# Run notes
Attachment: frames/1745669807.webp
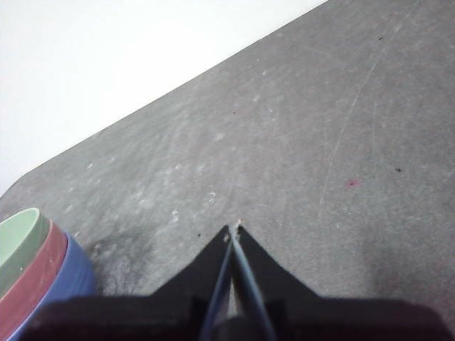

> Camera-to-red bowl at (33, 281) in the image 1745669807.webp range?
26.0 centimetres
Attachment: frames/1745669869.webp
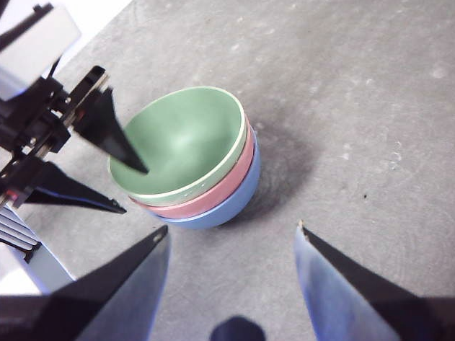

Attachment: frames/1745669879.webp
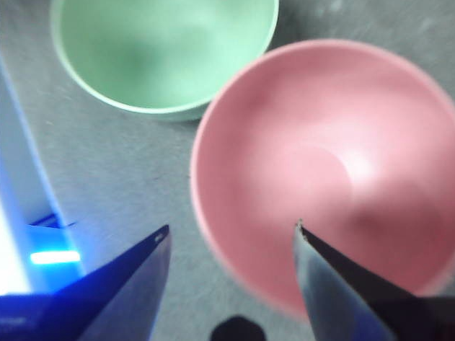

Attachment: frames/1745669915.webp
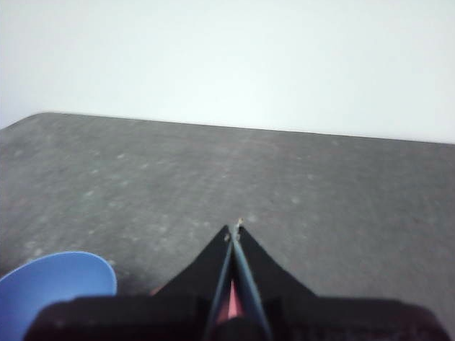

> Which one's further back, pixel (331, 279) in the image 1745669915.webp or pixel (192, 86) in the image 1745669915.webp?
pixel (192, 86) in the image 1745669915.webp
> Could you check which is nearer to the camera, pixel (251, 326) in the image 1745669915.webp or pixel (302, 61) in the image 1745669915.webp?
pixel (251, 326) in the image 1745669915.webp
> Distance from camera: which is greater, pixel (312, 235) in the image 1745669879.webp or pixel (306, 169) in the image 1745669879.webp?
pixel (306, 169) in the image 1745669879.webp
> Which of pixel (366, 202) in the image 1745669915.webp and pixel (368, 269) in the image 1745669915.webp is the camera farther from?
pixel (366, 202) in the image 1745669915.webp
